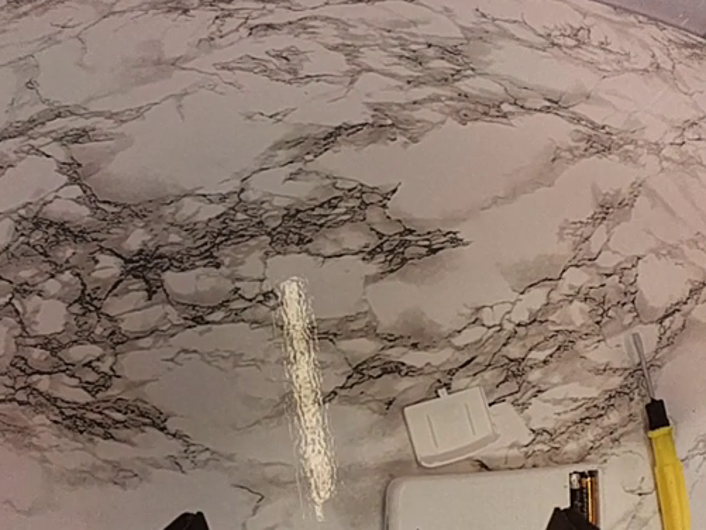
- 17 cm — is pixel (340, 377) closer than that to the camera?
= no
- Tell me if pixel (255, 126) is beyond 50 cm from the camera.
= no
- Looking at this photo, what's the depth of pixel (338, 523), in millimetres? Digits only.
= 216
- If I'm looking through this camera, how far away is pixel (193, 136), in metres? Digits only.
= 0.29
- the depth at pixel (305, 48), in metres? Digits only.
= 0.34
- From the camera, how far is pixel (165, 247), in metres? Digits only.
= 0.26
